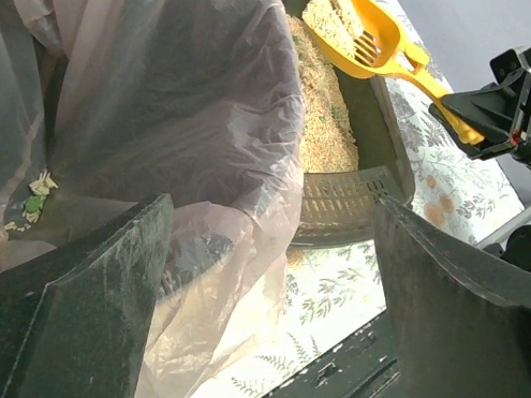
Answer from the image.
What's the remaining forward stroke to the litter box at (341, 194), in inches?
7.3 inches or so.
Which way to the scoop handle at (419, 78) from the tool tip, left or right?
The answer is right.
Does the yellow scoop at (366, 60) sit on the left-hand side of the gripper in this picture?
no
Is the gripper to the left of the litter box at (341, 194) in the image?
yes
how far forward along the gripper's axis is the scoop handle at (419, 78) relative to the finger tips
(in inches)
11.4 inches or so.
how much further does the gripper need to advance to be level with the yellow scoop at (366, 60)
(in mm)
302 millimeters forward.
